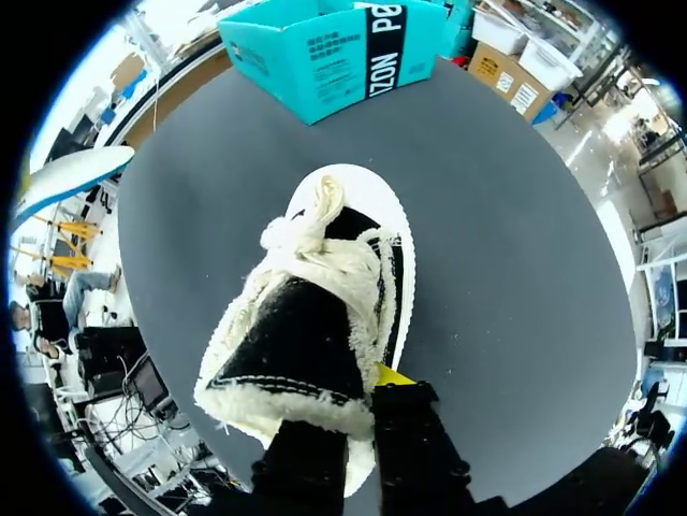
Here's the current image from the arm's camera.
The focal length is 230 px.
Depth reading at point (400, 99), in mm? Tell me briefly.
Estimated at 243 millimeters.
Distance, point (476, 169) to point (523, 144), in mm? Tell me briefly.
Around 132 millimeters, point to point.
Is the gap between the camera and point (452, 184) smaller than 300 millimeters? Yes or no?
yes
